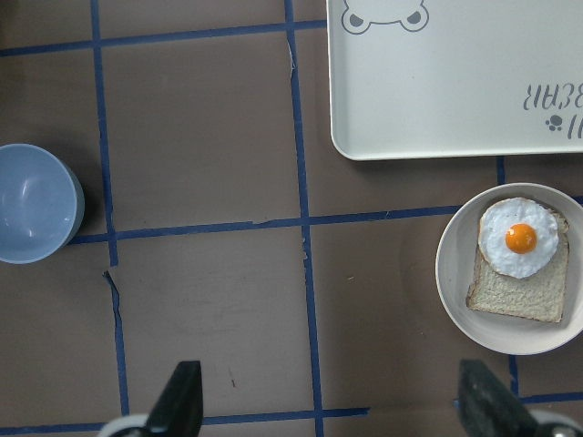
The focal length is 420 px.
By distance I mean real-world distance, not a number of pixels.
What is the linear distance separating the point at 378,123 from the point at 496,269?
220 millimetres

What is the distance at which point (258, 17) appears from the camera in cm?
51.7

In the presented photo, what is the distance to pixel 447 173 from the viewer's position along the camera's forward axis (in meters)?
0.513

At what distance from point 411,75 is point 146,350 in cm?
47.0

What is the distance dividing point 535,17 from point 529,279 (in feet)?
1.028

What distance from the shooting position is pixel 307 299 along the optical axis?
0.520 meters

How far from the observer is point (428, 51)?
510 millimetres

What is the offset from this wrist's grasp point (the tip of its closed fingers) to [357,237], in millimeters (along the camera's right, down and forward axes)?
(65, -37, 357)

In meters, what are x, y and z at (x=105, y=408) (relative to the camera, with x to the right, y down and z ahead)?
(-0.237, 0.237, 0.530)

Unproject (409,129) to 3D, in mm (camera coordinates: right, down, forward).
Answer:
(140, -110, 512)

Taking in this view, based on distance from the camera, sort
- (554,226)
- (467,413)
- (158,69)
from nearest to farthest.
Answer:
(467,413), (554,226), (158,69)

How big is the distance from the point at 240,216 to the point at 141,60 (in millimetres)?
228

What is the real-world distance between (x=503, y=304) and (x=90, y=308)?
0.501 meters

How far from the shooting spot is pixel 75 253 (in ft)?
1.735

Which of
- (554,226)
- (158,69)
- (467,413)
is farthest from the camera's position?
(158,69)

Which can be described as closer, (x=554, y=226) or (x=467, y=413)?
(x=467, y=413)

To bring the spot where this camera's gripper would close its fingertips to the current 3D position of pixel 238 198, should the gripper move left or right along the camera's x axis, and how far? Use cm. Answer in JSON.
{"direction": "left", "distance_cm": 8.1}

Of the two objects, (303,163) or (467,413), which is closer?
(467,413)

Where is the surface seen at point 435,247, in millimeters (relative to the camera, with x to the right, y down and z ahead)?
(173, 33, 514)

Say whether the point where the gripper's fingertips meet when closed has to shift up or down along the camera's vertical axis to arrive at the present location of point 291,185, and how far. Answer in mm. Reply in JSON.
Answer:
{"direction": "up", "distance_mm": 100}

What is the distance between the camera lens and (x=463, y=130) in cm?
51.0

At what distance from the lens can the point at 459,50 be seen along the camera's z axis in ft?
1.670

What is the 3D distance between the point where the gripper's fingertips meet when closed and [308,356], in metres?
0.377

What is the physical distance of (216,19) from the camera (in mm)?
519

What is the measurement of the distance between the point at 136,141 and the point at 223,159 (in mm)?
111

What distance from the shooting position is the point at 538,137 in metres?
0.507
